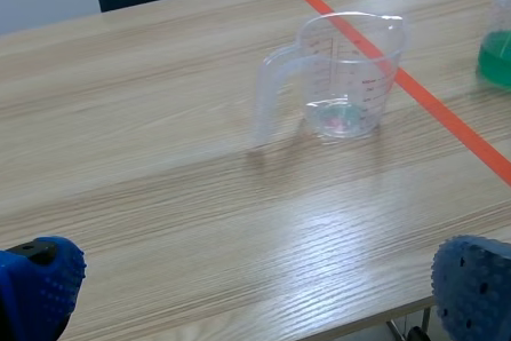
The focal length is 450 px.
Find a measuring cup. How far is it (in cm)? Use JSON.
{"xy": [348, 81], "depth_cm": 37.2}
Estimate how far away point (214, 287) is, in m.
0.328
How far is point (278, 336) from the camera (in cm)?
29.8
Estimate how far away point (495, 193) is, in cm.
36.3
